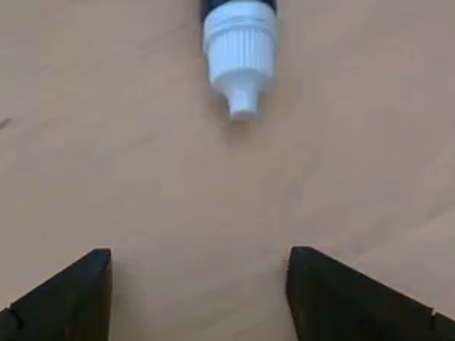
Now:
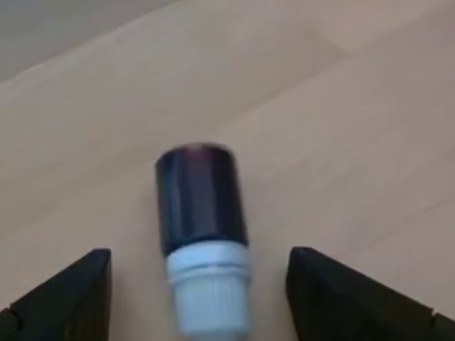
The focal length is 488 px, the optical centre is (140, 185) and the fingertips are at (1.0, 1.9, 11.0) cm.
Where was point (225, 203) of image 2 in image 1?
out of view
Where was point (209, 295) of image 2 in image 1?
[240, 42]
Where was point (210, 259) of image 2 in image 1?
[242, 14]
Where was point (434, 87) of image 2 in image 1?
out of view
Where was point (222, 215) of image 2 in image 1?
out of view
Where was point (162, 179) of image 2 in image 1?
out of view
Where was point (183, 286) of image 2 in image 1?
[217, 38]
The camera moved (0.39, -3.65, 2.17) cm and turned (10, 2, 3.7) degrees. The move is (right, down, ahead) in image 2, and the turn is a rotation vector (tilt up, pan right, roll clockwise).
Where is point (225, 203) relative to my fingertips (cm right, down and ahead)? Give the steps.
Match in image 1: out of view, so can't triangulate
Depth ≈ 10.7 cm
Right of the camera = (x - centre x) · depth / focal length = (225 - 140) · 10.7 / 488 = 1.9 cm
Down from the camera = (y - centre y) · depth / focal length = (203 - 185) · 10.7 / 488 = 0.4 cm
Offset = (right, down, depth) - fingertips = (1.9, 0.4, 10.7) - (1.0, 1.9, 11.0) = (0.9, -1.5, -0.3) cm
If I closed now, would that point be between the fingertips? maybe
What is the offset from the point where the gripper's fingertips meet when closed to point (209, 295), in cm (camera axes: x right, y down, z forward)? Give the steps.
Match in image 1: (240, 42)
Lens distortion: small
With the camera's turn undone = (240, 42) rotated by (-10, -2, -3.7) degrees = (213, 126)
Shift in y = 126 - 295 = -169 px
Pixels from centre = 126 - 185 = -59 px
Depth = (focal length · move down - pixels from centre · move ahead) / shift = (488 · (-3.65) - (-59) · 2.17) / (-169) = (-1781.2 - (-128.03)) / (-169) = -1653.17 / (-169) = 9.8 cm
Right of the camera = (x - centre x) · depth / focal length = (209 - 140) · 9.8 / 488 = 1.4 cm
Down from the camera = (y - centre y) · depth / focal length = (295 - 185) · 9.8 / 488 = 2.2 cm
Offset = (right, down, depth) - fingertips = (1.4, 2.2, 9.8) - (1.0, 1.9, 11.0) = (0.4, 0.3, -1.2) cm
If I closed now, would that point be between the fingertips? yes
